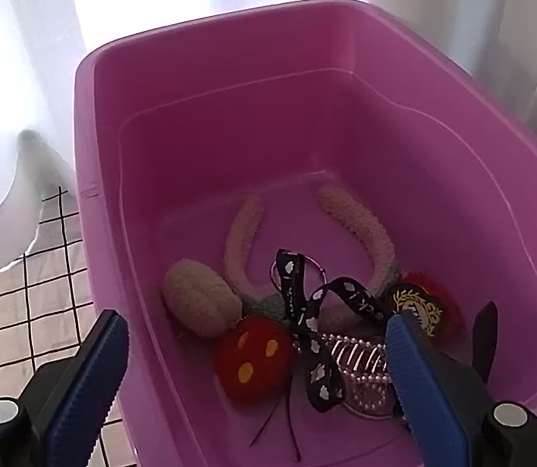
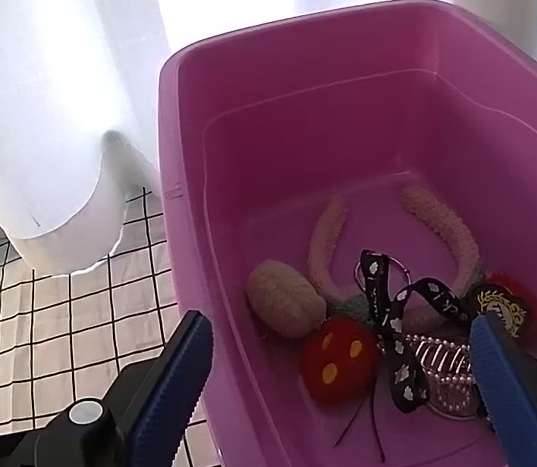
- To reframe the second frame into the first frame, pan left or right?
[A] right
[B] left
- A
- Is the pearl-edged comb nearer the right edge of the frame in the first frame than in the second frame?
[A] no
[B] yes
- A
